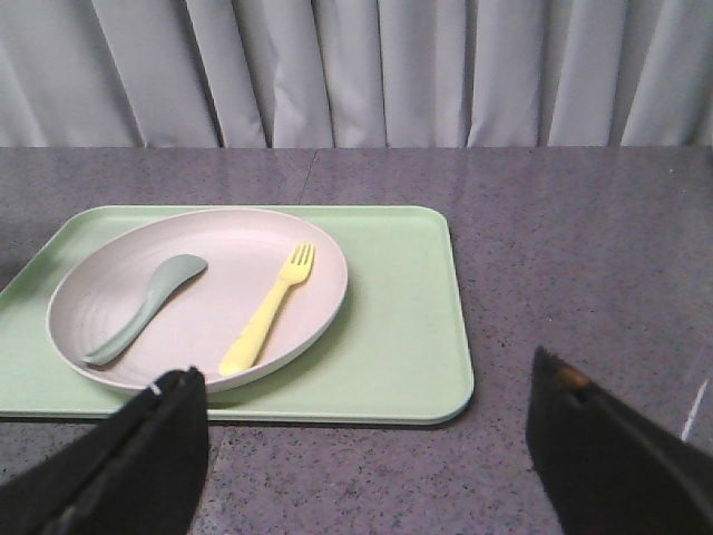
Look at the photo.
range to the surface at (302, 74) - 67.2cm
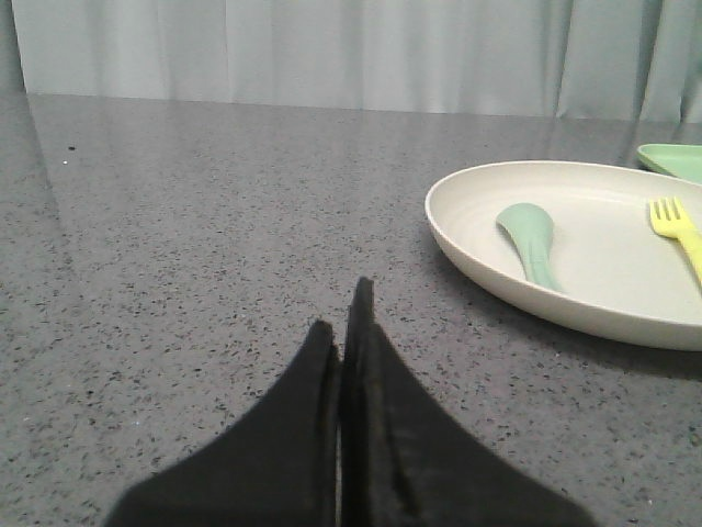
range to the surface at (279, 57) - 72.0cm
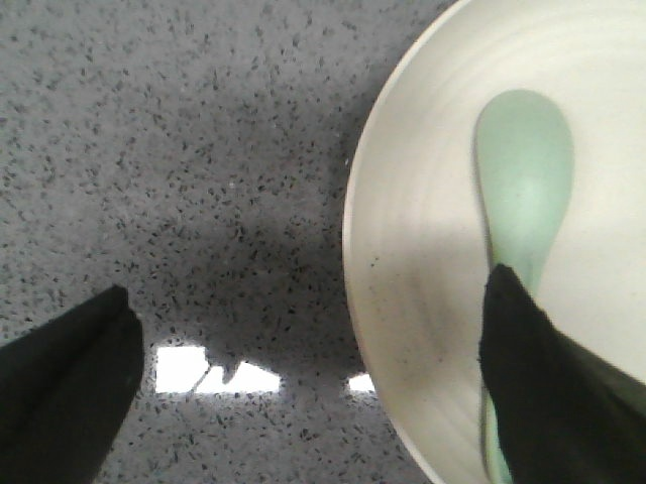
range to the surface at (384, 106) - 16.5cm
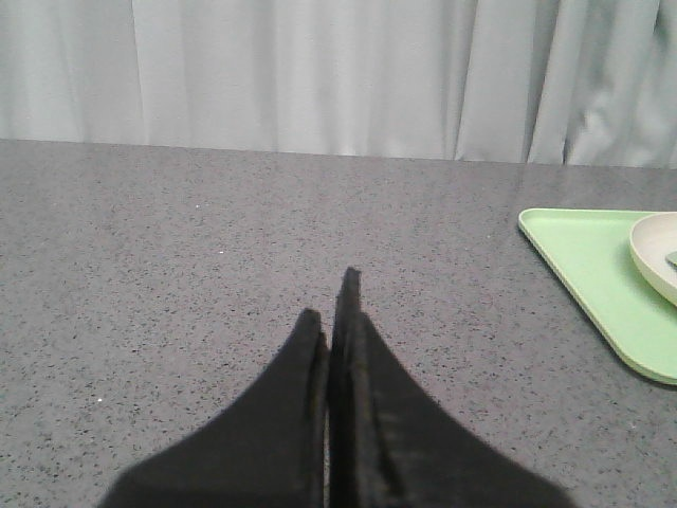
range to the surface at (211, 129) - 73.2cm
